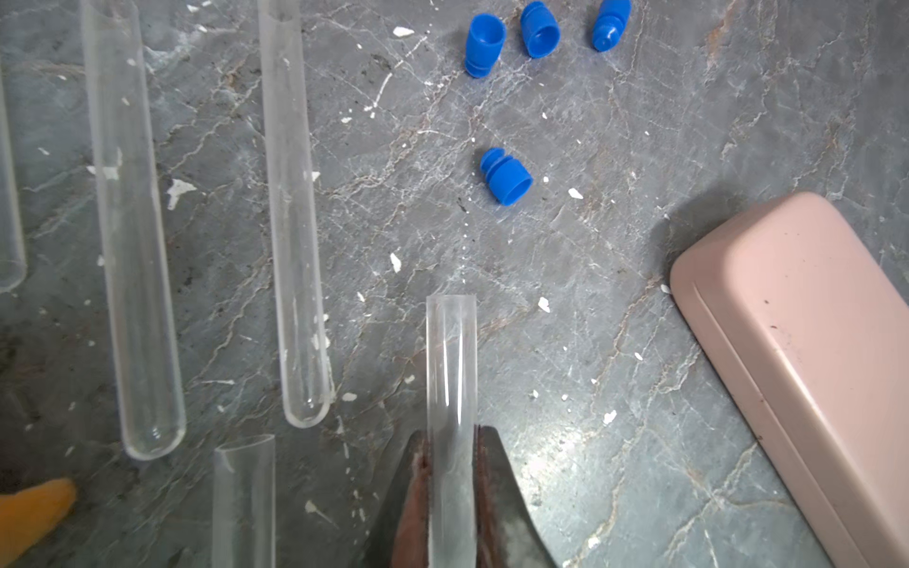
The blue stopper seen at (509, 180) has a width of 14 mm.
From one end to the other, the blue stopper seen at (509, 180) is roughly 22 mm.
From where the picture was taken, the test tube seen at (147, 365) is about 101 mm away.
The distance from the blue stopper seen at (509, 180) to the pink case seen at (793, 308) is 112 mm.
